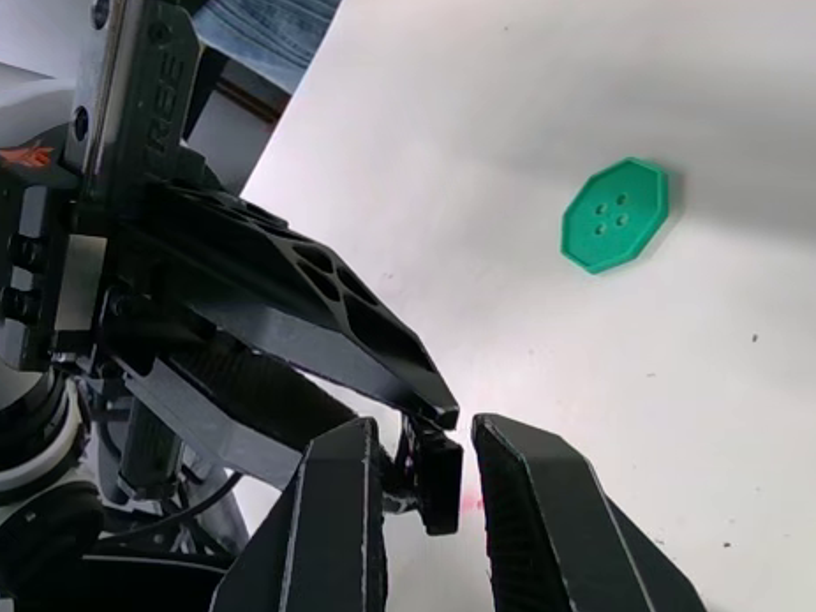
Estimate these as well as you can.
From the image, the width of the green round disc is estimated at 4.5 cm.
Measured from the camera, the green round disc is 26.3 cm away.
